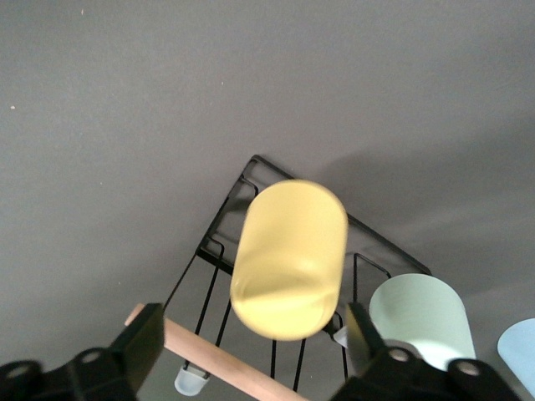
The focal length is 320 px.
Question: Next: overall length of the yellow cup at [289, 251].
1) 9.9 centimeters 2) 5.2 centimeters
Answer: 1) 9.9 centimeters

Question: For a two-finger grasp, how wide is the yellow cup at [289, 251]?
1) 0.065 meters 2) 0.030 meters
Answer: 1) 0.065 meters

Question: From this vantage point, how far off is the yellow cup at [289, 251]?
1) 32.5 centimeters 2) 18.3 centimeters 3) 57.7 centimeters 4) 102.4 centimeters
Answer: 2) 18.3 centimeters

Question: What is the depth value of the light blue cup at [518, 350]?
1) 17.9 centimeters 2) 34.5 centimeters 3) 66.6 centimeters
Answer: 2) 34.5 centimeters

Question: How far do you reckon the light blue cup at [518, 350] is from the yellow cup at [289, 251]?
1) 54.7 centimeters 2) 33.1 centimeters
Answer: 2) 33.1 centimeters

